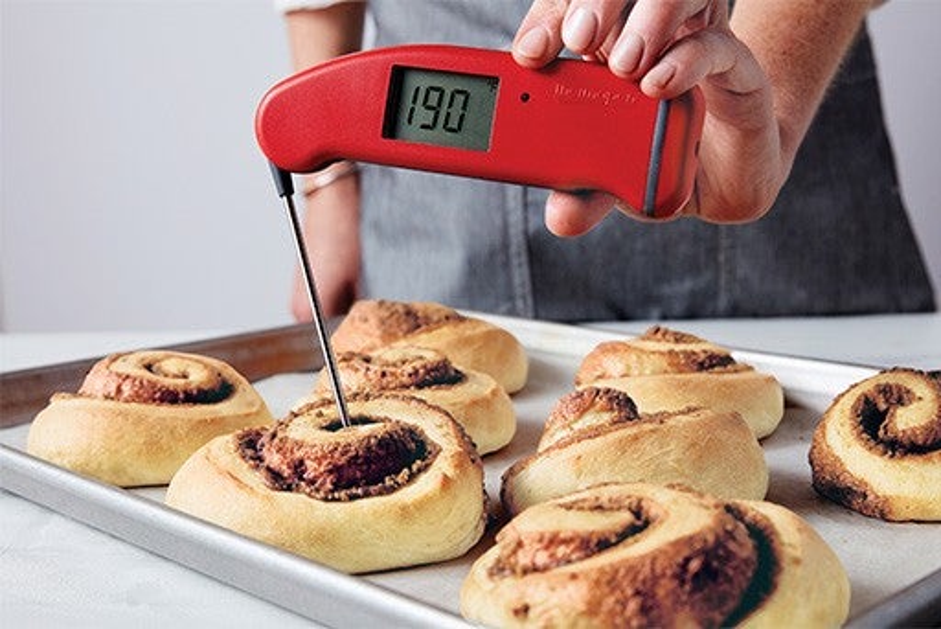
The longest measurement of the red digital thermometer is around 0.149 m.
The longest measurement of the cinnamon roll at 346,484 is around 0.106 m.
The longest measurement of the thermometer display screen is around 0.037 m.
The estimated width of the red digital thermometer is 0.043 m.
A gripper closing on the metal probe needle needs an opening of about 0.003 m.
